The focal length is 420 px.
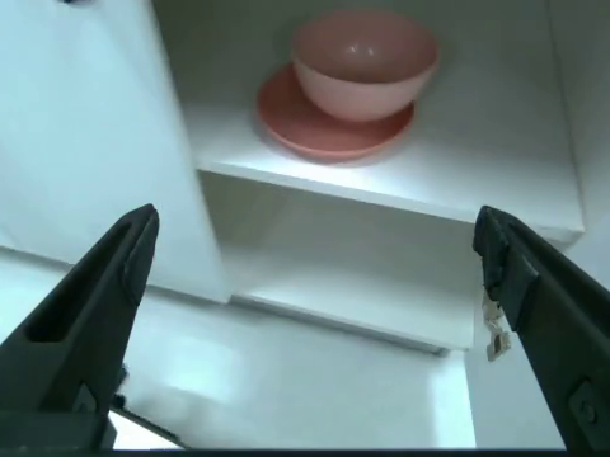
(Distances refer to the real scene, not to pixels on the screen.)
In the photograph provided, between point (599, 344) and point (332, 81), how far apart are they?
33.4 cm

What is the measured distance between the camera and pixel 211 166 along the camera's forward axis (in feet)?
1.400

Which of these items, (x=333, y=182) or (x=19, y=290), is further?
(x=19, y=290)

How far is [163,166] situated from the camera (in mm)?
407

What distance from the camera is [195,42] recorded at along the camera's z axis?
1.723 ft

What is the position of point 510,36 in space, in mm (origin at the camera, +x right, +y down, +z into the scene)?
(255, -240, 525)

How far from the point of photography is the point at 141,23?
286 millimetres

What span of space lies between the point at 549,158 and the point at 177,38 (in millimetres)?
456

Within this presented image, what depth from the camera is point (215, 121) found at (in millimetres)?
448

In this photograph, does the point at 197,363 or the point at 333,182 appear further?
the point at 197,363

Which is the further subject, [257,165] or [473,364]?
[473,364]

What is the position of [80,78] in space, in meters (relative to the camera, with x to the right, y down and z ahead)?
(-0.186, -0.125, 0.338)

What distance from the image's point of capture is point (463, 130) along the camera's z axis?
434mm

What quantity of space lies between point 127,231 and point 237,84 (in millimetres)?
412

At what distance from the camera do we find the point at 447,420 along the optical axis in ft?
2.108

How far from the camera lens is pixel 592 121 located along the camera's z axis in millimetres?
386

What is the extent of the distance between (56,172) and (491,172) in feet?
1.513
